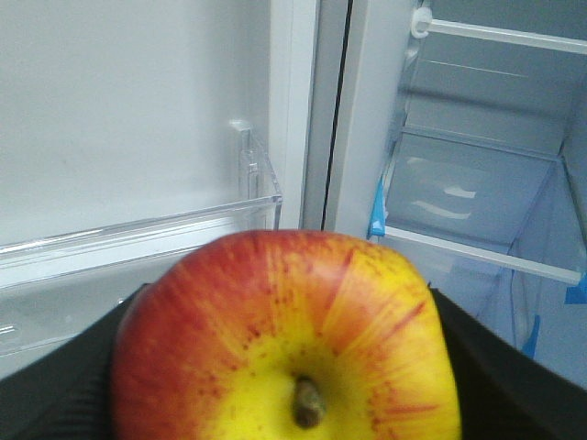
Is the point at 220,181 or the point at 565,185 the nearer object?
the point at 220,181

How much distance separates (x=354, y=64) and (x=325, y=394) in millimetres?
323

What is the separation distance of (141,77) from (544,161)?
87.0cm

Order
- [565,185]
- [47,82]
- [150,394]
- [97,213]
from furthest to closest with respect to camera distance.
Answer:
1. [565,185]
2. [97,213]
3. [47,82]
4. [150,394]

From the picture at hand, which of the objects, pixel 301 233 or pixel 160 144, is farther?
pixel 160 144

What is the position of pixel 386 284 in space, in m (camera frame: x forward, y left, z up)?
(0.087, -0.017, -0.016)

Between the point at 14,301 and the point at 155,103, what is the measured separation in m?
0.16

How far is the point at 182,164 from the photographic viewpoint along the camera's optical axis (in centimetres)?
34.6

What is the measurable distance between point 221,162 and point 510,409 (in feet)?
1.00

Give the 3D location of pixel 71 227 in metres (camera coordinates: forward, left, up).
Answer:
(0.342, 0.171, -0.018)

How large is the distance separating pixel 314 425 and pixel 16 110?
28.4cm

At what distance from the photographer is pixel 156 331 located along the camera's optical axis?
0.08 m

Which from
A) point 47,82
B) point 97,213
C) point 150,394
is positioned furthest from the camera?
point 97,213

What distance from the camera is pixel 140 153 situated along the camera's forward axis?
0.33 metres

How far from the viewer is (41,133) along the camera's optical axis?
294mm

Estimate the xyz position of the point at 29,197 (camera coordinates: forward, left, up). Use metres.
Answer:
(0.318, 0.189, 0.004)

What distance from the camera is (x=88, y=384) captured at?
7.2 centimetres

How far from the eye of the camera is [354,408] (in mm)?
81

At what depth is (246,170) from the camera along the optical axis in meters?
0.35

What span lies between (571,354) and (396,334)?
694 mm

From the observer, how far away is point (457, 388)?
93mm

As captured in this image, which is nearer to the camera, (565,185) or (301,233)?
(301,233)

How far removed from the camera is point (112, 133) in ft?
1.02
